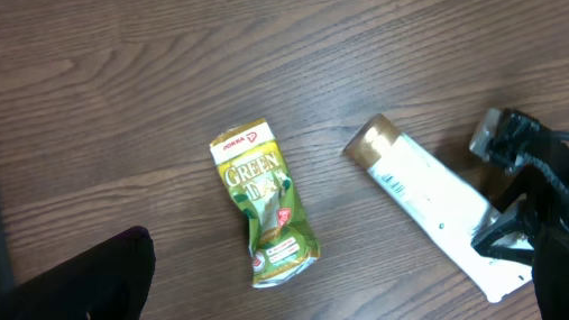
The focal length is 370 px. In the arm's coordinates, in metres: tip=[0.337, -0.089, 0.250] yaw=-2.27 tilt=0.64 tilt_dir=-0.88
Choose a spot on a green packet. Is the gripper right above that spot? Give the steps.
Green packet: pixel (250, 163)
Where the gripper would land: (303, 201)
Gap right in the picture ≈ -0.045 m
Gap up in the picture ≈ 0.032 m
Picture right, in the arm's axes = (cos(yaw), sin(yaw)) = (cos(-2.27), sin(-2.27)) = (-0.644, -0.765)
Picture up, in the arm's axes = (-sin(yaw), cos(yaw)) = (0.765, -0.644)
Move = gap right · picture right + gap up · picture up = -0.045 · (-0.644, -0.765) + 0.032 · (0.765, -0.644) = (0.053, 0.014) m
New position = tip + move = (0.337, -0.089) + (0.053, 0.014) = (0.390, -0.075) m
Length of the move = √(0.053² + 0.014²) = 0.055 m
Lined up (within 0.02 m)? 0.055 ≥ 0.02, so no
